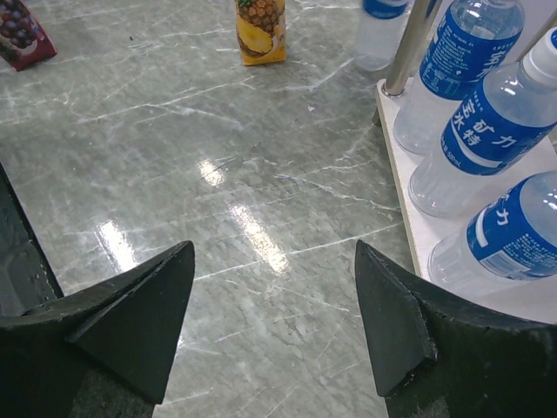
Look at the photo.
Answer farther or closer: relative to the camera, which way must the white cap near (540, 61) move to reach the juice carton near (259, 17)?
farther
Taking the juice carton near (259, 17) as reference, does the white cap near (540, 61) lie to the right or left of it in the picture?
right
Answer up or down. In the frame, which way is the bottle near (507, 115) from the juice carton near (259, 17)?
down
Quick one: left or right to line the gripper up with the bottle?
right
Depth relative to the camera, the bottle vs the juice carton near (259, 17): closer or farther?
closer
